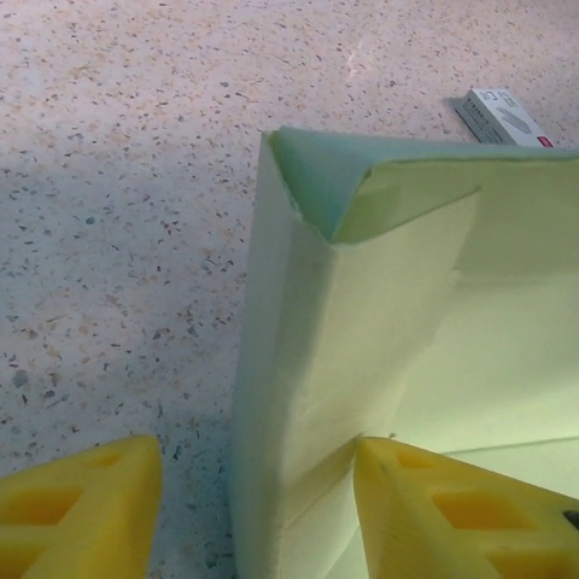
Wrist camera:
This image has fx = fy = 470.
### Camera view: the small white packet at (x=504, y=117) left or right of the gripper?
right

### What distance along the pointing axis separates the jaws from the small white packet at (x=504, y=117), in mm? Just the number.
214

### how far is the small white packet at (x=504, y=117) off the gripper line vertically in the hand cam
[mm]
up 39

